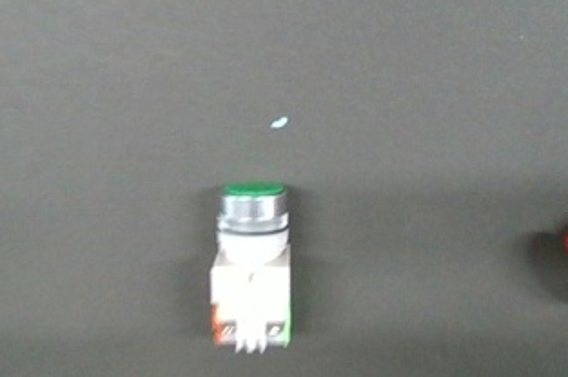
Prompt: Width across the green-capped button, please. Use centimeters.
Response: 3.0 cm

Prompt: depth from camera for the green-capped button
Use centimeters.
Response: 27.0 cm

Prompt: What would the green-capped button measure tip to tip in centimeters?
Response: 6.5 cm

